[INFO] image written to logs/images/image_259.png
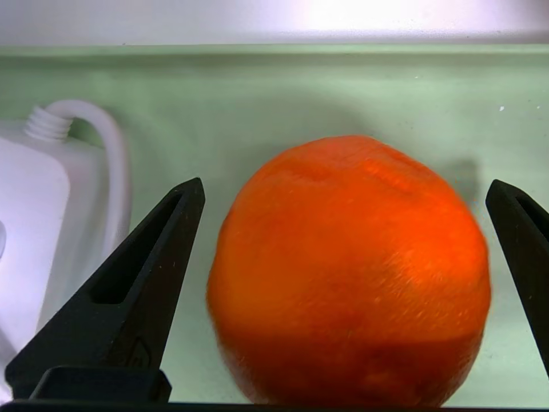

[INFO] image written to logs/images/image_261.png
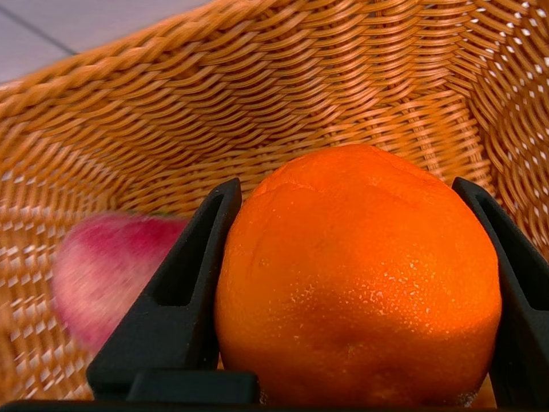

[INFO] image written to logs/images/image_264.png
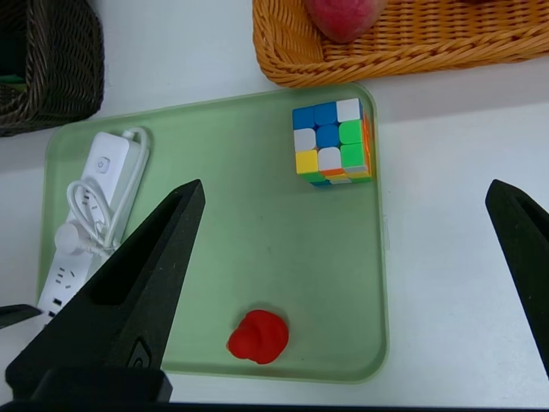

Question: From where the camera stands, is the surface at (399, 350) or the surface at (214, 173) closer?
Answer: The surface at (399, 350)

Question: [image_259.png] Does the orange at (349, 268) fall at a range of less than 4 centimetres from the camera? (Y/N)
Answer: N

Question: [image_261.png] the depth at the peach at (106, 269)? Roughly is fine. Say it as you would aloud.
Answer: Nineteen centimetres

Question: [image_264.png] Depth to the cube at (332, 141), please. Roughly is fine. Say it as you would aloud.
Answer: Twenty-nine centimetres

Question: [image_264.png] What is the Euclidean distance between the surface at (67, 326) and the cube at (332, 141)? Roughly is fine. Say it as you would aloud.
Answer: Twenty-four centimetres

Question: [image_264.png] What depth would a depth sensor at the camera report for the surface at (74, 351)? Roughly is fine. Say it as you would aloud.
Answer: Seven centimetres

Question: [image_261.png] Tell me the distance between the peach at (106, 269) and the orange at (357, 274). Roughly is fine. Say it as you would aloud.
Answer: Fifteen centimetres

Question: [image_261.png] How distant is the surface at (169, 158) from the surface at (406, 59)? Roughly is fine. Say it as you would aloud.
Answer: Sixteen centimetres

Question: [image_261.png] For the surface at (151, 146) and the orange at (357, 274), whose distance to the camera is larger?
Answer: The surface at (151, 146)

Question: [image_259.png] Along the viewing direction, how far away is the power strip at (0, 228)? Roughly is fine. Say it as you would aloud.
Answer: Thirteen centimetres

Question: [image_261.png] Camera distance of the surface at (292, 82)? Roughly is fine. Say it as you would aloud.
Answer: Twenty centimetres

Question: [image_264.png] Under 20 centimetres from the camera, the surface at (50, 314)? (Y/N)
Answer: N

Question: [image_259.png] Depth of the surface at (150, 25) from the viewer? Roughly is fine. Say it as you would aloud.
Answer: Fifteen centimetres

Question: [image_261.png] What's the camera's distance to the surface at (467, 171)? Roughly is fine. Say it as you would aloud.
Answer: Twenty-one centimetres

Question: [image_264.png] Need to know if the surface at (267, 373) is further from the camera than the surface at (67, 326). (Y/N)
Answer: Y

